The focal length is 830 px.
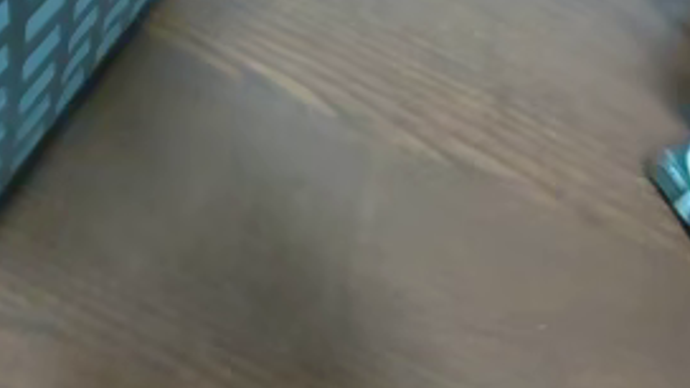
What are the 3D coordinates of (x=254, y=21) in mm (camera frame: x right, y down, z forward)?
(-55, -108, 515)

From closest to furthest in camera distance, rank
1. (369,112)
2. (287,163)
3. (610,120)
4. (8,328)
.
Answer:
(8,328)
(287,163)
(369,112)
(610,120)

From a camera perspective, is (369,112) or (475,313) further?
(369,112)

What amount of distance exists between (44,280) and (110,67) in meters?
0.133

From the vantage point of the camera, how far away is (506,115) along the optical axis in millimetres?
529

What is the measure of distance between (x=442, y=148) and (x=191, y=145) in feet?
0.492

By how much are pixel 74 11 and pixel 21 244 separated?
0.399 feet

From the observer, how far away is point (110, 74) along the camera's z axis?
46.6cm

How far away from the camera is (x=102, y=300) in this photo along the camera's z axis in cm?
39.8

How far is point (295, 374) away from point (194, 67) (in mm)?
190

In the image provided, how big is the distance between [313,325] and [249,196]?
7.9cm

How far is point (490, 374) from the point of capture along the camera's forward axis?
0.429 m

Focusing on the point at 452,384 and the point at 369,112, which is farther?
the point at 369,112

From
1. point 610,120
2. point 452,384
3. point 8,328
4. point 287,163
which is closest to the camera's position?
point 8,328

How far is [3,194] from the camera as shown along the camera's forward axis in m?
0.411

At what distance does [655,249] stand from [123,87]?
33.2 centimetres

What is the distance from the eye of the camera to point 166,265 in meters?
0.415

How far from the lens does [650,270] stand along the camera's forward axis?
49.3cm

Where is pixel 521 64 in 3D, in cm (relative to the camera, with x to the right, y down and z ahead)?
(12.2, -8.9, 55.8)

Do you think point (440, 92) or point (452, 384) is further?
point (440, 92)

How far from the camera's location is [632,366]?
45.4 cm

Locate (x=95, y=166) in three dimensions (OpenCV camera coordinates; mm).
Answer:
(-127, -15, 434)

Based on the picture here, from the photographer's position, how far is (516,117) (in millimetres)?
530
